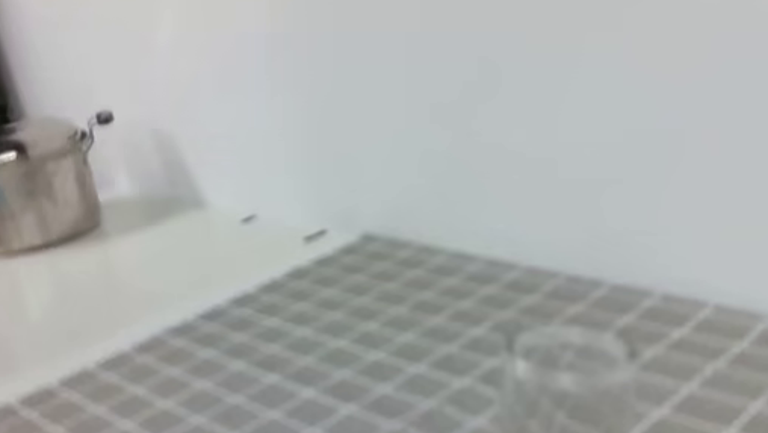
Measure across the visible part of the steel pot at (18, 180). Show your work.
Physical size ≈ 17.0 cm
Edge pixels: (13, 123), (43, 246)
Apparent size = √((43 − 13)² + (246 − 123)²) = 127 px
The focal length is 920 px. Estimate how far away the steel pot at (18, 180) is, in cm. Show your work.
Distance from the camera = focal length × physical size ÷ apparent size = 920 × 17.0 ÷ 127 = 123.1 cm
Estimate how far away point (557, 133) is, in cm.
82.8
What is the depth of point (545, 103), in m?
0.824
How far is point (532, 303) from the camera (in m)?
0.832
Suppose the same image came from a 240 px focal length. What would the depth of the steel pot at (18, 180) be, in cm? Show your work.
Distance from the camera = focal length × physical size ÷ apparent size = 240 × 17.0 ÷ 127 = 32.1 cm
